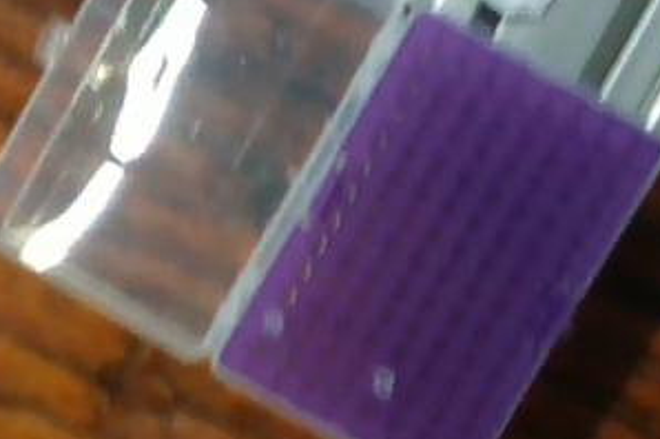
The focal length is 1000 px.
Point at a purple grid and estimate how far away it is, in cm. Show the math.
Position in the image: (426, 280)
Edge pixels: (337, 436), (545, 80)
Span in pixels = sqrt((545 - 337)^2 + (436 - 80)^2) = 412 px
Actual span ≈ 11.5 cm
Distance = focal length * actual span / span in pixels = 1000 * 11.5 / 412 = 27.9 cm
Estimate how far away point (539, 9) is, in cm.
32.3
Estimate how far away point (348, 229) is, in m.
0.283
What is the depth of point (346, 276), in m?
0.283
